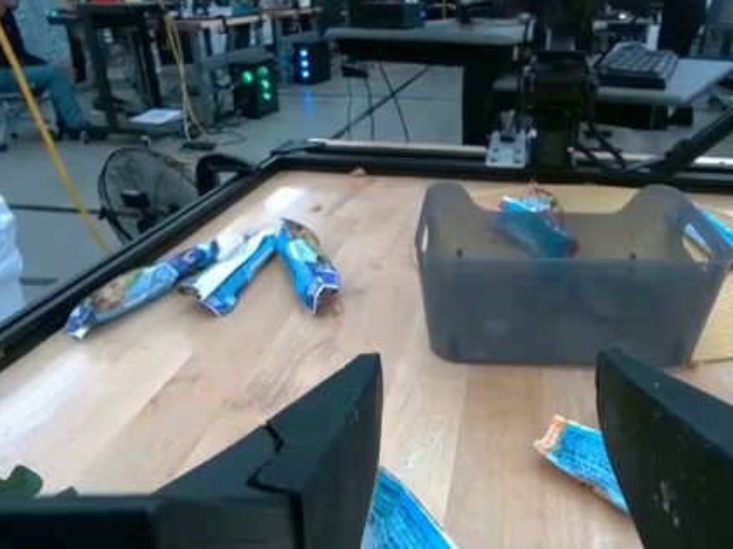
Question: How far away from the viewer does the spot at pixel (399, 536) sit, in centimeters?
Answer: around 22.7 centimetres

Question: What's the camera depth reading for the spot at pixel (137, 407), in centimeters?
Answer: around 36.1 centimetres

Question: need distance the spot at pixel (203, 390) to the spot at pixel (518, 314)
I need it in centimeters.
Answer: around 20.8 centimetres

